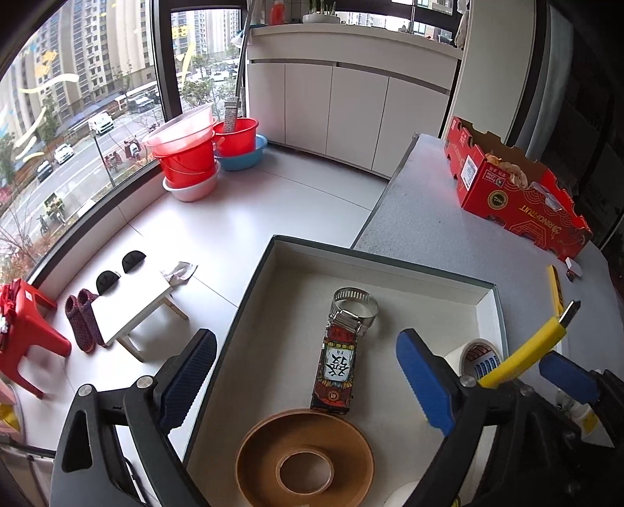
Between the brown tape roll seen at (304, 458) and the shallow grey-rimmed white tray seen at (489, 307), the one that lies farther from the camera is the shallow grey-rimmed white tray.
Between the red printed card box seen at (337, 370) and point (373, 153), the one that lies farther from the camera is point (373, 153).
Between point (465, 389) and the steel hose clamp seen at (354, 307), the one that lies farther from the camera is the steel hose clamp seen at (354, 307).
